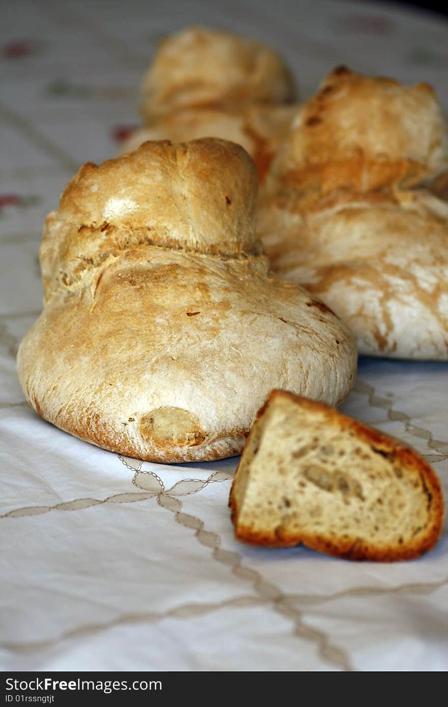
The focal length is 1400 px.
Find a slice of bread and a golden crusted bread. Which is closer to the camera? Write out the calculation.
Slice of bread: pixel (333, 485), depth ≈ 74.9 cm
Golden crusted bread: pixel (170, 309), depth ≈ 84.9 cm
Compare the depths: 74.9 < 84.9
Answer: slice of bread
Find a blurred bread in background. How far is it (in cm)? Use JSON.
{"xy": [217, 92], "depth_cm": 132.1}
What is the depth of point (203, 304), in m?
0.852
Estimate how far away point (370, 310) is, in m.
0.975
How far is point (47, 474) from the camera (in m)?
0.839
